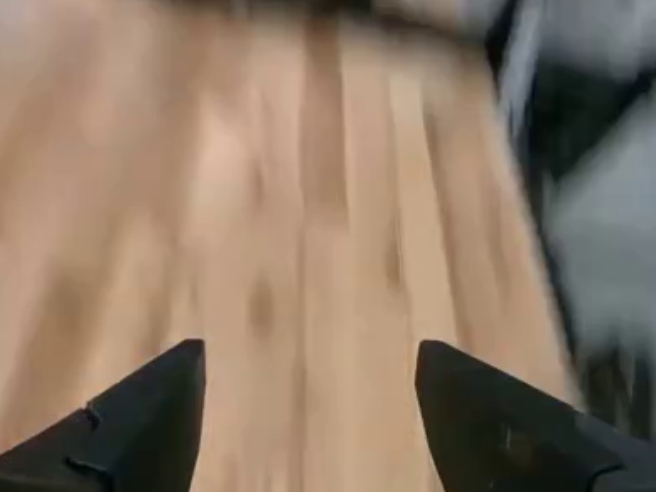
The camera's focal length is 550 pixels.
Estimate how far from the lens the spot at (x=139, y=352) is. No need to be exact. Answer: 35 centimeters
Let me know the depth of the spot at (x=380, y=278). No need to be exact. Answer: 46 centimeters
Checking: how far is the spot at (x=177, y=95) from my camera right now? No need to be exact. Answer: 52 centimeters
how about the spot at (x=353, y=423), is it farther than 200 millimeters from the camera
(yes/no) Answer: Yes
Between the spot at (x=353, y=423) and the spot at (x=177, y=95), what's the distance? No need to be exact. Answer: 35 centimeters
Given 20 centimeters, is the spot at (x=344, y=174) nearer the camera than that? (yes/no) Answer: No
